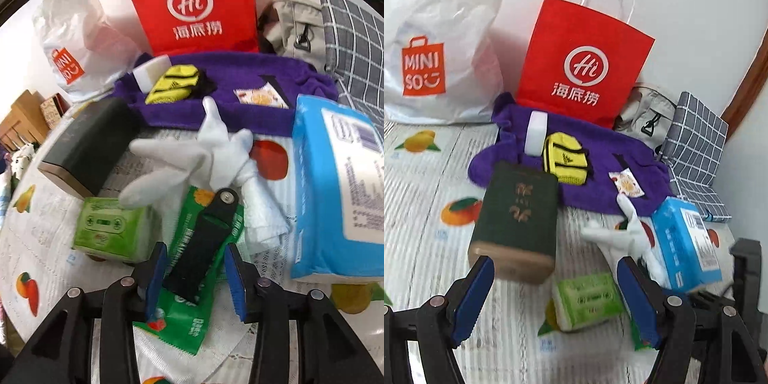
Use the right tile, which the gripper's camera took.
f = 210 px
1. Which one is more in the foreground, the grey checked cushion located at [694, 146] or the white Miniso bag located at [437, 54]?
The white Miniso bag.
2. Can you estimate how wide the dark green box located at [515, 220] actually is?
Roughly 7.6 cm.
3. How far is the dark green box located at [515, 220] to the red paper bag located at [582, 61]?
Roughly 32.2 cm.
